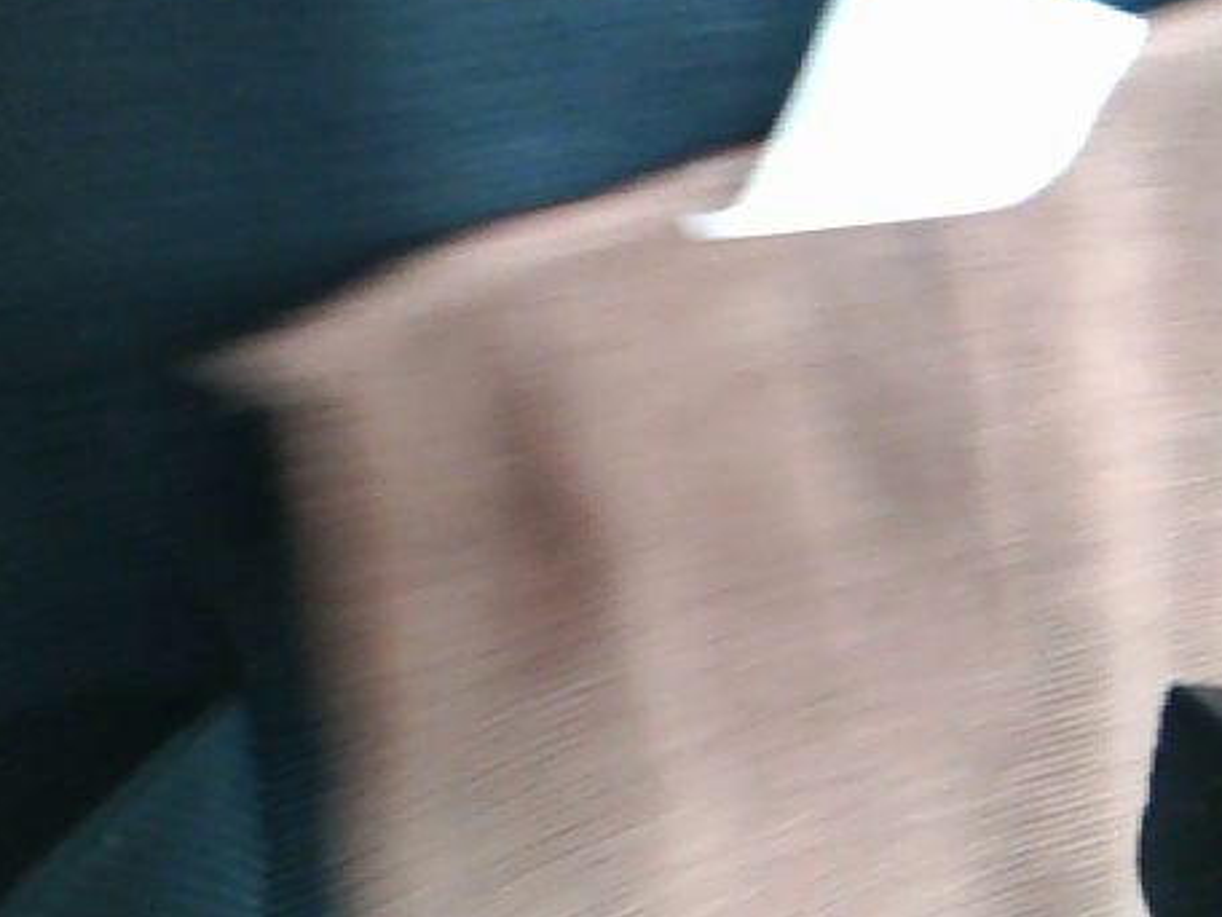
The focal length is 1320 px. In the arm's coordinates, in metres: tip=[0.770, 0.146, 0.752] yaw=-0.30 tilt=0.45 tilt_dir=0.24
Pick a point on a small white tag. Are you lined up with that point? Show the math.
Small white tag: pixel (955, 81)
Going straight down, the gripper lands at: (632, 719)
Error right in the picture ≈ 0.037 m
Error up in the picture ≈ 0.067 m
Picture right, in the arm's axes = (cos(yaw), sin(yaw)) = (cos(-0.30), sin(-0.30)) = (0.955, -0.296)
Picture up, in the arm's axes = (-sin(yaw), cos(yaw)) = (0.296, 0.955)
Move = error right · picture right + error up · picture up = 0.037 · (0.955, -0.296) + 0.067 · (0.296, 0.955) = (0.055, 0.053) m
Goal = tip + move = (0.770, 0.146) + (0.055, 0.053) = (0.825, 0.199) m
Length of the move = √(0.055² + 0.053²) = 0.076 m
Lined up (within 0.02 m)? 0.076 ≥ 0.02, so no
